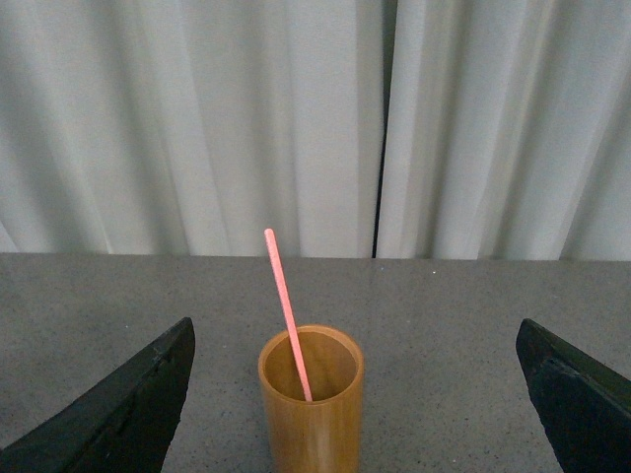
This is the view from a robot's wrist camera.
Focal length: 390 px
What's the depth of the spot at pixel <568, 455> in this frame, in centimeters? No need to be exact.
The spot at pixel <568, 455> appears at a camera distance of 8 cm.
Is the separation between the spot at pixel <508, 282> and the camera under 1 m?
Yes.
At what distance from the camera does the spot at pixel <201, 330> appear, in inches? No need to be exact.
The spot at pixel <201, 330> lies at roughly 20 in from the camera.
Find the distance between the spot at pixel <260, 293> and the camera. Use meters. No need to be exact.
In camera coordinates, the spot at pixel <260, 293> has a depth of 0.58 m.
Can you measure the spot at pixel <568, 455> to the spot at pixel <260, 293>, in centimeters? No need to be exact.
The real-world distance between the spot at pixel <568, 455> and the spot at pixel <260, 293> is approximately 52 cm.
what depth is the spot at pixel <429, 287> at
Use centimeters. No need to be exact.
From the viewpoint of this photo, the spot at pixel <429, 287> is 59 cm away.
